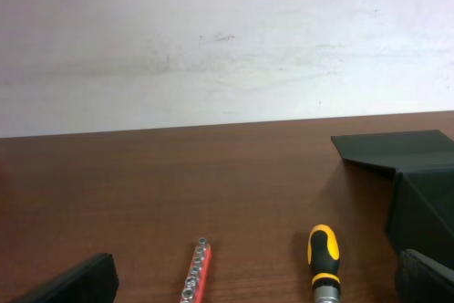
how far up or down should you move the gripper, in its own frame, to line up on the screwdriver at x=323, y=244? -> The TCP, moving up or down in the tool frame to center on the screwdriver at x=323, y=244, needs to go 12.6 cm down.
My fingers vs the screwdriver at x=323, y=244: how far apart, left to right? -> Best guess: 6.4 cm to the right.
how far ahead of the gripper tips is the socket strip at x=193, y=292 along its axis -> Around 11.1 cm to go.
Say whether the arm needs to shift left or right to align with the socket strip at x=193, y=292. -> Left!
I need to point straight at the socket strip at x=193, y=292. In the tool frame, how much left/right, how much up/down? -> Move 5.6 cm to the left and 14.3 cm down.
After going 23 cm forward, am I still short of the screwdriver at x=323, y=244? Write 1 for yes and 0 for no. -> 0
